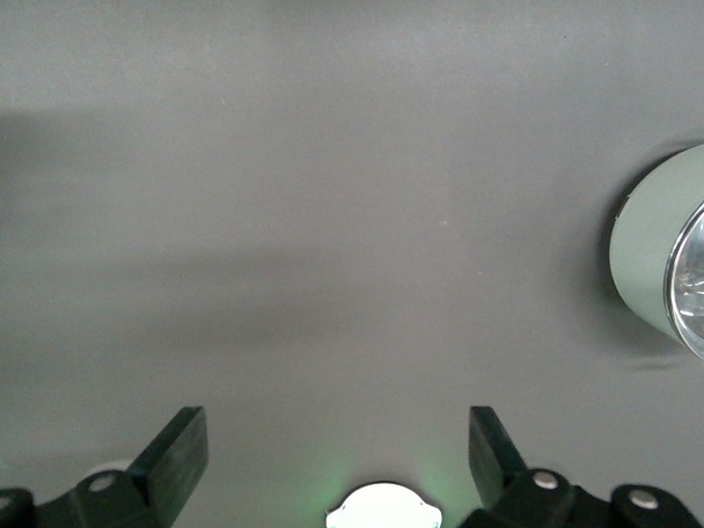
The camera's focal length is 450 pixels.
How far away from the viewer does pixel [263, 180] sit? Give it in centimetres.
55.2 cm.
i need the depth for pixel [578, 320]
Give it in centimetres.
61.1 cm.
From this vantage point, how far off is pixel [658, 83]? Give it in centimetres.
51.6 cm.
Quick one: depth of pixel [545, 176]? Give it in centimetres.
55.1 cm.
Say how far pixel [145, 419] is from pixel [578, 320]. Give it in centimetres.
64.0 cm.
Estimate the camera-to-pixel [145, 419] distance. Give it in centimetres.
66.4 cm.
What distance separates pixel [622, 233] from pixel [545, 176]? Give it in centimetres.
11.7 cm.
